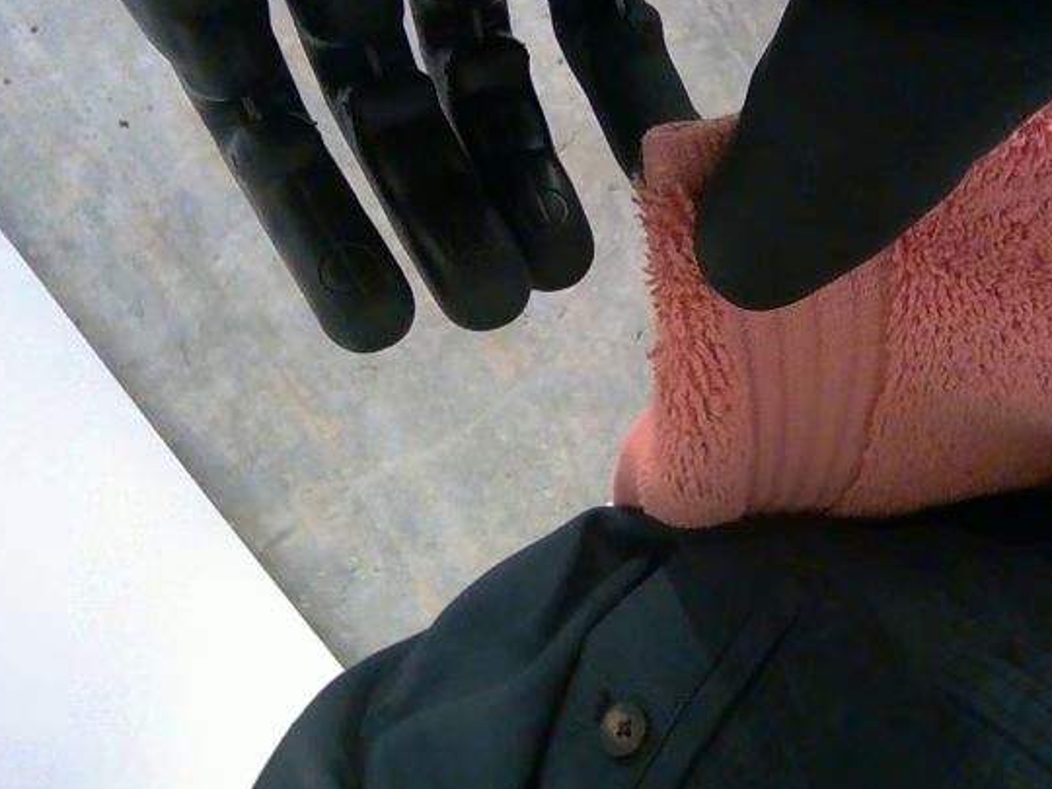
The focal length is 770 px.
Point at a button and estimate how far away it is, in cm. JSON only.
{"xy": [626, 725], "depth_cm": 21.2}
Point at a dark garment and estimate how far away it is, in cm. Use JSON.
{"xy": [988, 647], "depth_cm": 18.2}
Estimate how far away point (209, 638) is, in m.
0.53
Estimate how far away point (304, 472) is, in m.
0.62
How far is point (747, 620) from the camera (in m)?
0.22
